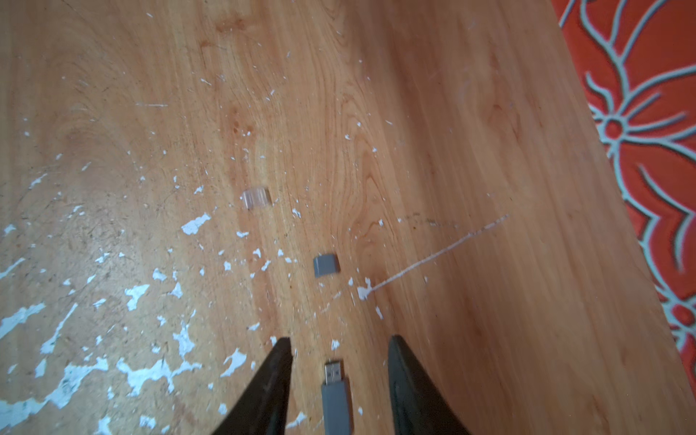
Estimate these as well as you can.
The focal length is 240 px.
how do i move the hand so it points straight at the grey usb drive at column 334, row 392, left/right and up/down
1: 0.6 centimeters to the left, then 11.0 centimeters down 2: 0.6 centimeters to the left, then 11.0 centimeters up
=> 1
How far ahead of your fingertips is the grey usb drive at column 334, row 392, counting only the way the gripper faces?
1: 4.8 centimeters 2: 41.7 centimeters 3: 9.8 centimeters 4: 20.2 centimeters
=> 1
